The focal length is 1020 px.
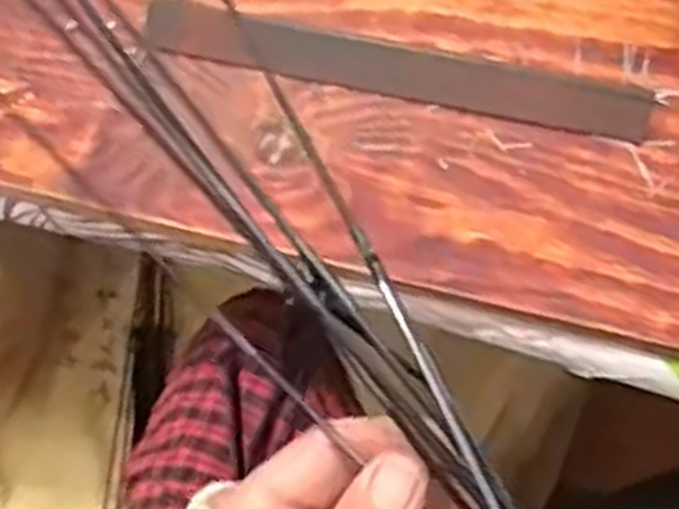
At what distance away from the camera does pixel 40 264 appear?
1234 mm

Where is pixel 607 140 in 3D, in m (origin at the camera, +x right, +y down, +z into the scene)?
(0.135, -0.057, 0.506)

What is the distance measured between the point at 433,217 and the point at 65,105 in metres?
0.204

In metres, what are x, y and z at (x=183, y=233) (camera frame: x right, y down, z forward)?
(-0.077, -0.011, 0.504)

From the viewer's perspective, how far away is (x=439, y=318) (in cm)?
50.6

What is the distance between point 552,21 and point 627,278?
0.157 metres

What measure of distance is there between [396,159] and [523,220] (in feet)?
0.231

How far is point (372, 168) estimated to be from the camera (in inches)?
19.86

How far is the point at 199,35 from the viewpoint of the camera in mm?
552

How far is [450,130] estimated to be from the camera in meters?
0.514

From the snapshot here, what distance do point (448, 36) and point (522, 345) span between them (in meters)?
0.174

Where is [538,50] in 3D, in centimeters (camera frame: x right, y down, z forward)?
(10.6, -10.9, 53.5)

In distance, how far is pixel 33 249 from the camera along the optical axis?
1.219 m

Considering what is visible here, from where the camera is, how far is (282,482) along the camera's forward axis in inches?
12.60

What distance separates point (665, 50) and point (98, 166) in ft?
0.989

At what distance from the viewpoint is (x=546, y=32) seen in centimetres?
54.0

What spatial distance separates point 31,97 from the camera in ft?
1.781

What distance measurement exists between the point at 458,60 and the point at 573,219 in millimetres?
112
